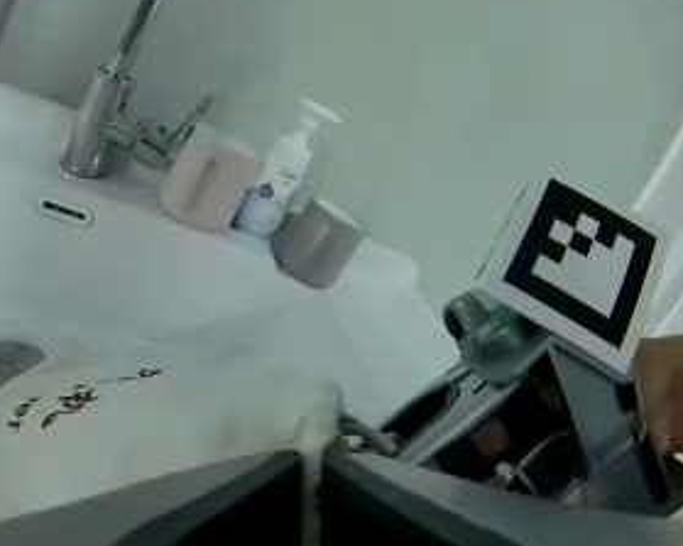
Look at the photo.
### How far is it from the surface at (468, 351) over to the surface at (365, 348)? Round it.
24 centimetres

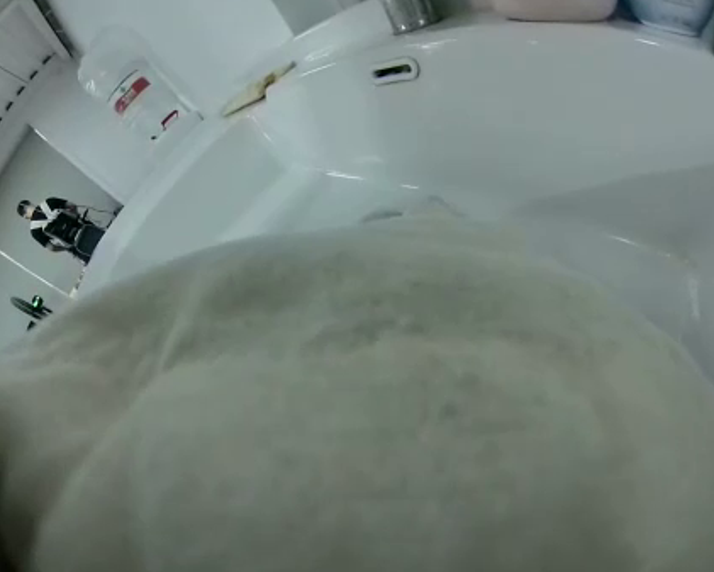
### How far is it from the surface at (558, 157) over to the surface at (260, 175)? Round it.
41 centimetres

